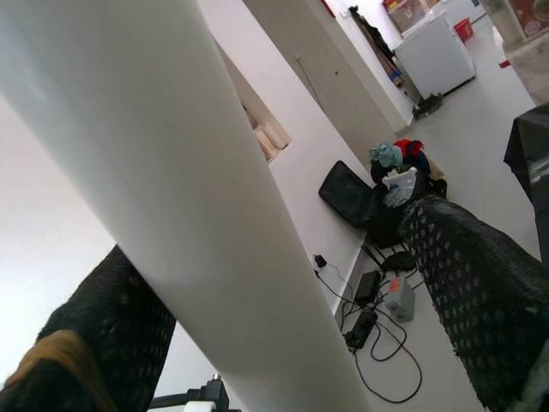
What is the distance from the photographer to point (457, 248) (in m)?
0.075

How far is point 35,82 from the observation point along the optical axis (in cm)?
7.9

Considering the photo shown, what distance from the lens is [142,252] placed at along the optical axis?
0.217ft

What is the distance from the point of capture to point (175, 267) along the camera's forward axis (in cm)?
6.4

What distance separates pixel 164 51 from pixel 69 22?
24mm

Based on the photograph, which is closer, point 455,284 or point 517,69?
point 455,284

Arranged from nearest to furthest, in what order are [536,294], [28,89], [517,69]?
[536,294]
[28,89]
[517,69]

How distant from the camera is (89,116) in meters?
0.076

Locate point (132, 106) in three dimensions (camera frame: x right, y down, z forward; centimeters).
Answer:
(-3.2, -2.1, 7.8)

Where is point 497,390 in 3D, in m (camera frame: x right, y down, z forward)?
(0.042, 0.035, 0.065)

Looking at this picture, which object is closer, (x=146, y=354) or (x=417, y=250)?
(x=146, y=354)

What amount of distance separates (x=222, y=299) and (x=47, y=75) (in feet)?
0.196

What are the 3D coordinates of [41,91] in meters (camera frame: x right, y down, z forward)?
(-0.054, -0.026, 0.080)

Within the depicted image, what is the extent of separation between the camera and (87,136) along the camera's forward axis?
0.078 m

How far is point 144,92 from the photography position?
0.080 meters

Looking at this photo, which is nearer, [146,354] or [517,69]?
[146,354]

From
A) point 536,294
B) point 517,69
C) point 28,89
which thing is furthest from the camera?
point 517,69

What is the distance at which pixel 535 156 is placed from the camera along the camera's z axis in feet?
1.677

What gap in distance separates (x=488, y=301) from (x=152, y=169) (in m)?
0.073

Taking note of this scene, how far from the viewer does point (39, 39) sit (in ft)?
0.206

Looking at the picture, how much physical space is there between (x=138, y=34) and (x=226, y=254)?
4.7 centimetres

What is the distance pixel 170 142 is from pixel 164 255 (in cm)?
2.8

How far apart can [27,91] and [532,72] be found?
3.930ft
